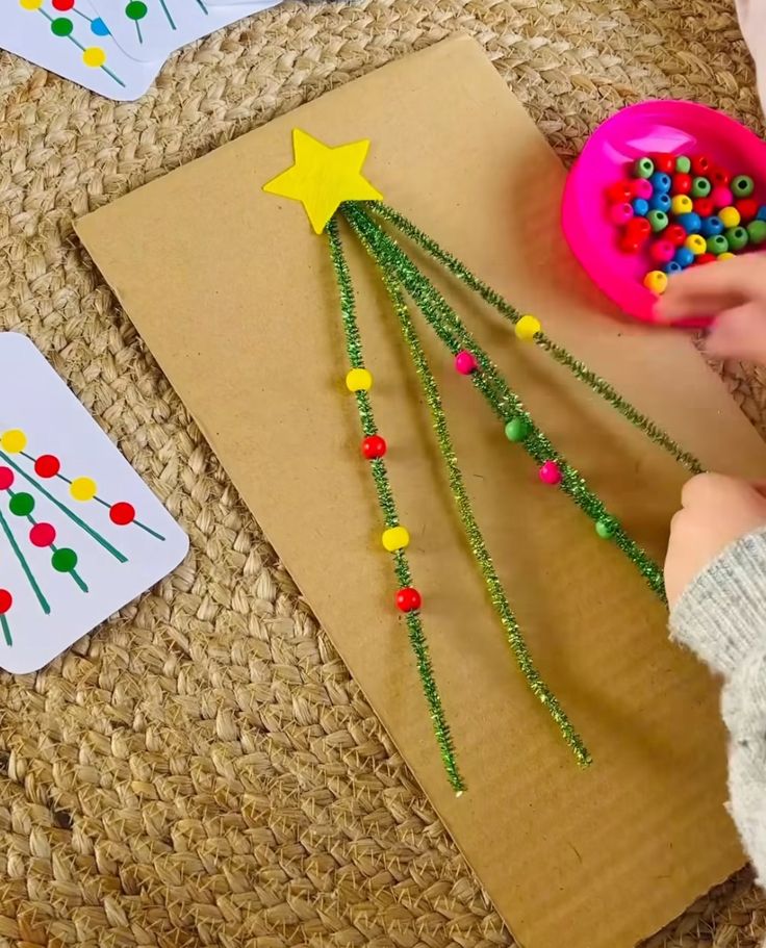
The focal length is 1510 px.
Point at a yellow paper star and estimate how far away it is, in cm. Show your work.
Position in the image: (324, 177)
Edge pixels: (263, 185), (361, 173)
Apparent size = √((361 − 263)² + (185 − 173)²) = 99 px
True size ≈ 4.4 cm
Distance = focal length × true size / apparent size = 1510 × 4.4 / 99 = 67.1 cm
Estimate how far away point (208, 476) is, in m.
0.643
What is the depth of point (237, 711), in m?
0.619
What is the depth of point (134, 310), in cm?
65.2
